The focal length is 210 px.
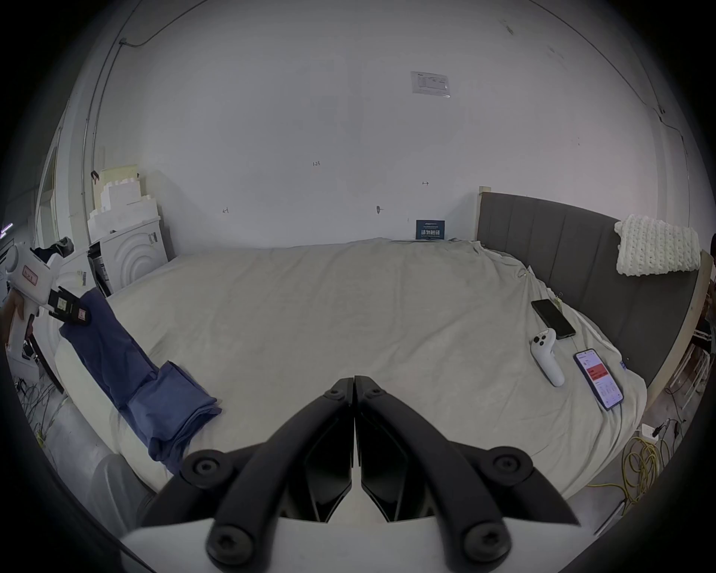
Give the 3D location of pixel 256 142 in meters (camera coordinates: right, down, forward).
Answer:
(-0.609, -0.859, 0.976)

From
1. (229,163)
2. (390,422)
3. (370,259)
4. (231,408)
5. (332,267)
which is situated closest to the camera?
(390,422)

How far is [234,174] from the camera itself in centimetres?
105.6

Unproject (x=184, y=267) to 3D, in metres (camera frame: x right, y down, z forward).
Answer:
(-0.957, -0.107, 0.909)

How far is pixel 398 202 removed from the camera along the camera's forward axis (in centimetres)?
112.7

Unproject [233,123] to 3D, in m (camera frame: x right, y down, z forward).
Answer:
(-0.775, -1.018, 0.905)

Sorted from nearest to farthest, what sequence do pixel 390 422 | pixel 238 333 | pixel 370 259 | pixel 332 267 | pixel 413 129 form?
pixel 390 422
pixel 238 333
pixel 332 267
pixel 370 259
pixel 413 129

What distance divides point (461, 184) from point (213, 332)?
1.346 m

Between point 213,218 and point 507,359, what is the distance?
5.390 ft

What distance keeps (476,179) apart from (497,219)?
378 mm

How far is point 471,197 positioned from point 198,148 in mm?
1801

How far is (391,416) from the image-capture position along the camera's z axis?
0.223 ft

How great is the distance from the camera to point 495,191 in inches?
41.29

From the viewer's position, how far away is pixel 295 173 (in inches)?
42.03

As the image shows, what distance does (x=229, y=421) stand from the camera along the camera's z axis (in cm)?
25.0

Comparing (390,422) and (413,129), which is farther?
(413,129)

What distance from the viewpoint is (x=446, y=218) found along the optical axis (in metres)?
1.151

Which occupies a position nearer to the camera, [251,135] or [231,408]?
[231,408]

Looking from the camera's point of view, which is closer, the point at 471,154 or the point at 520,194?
the point at 471,154

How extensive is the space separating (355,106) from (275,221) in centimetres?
82.3

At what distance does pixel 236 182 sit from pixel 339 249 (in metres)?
0.827

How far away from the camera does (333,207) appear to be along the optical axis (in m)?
1.151

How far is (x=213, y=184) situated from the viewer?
3.529ft
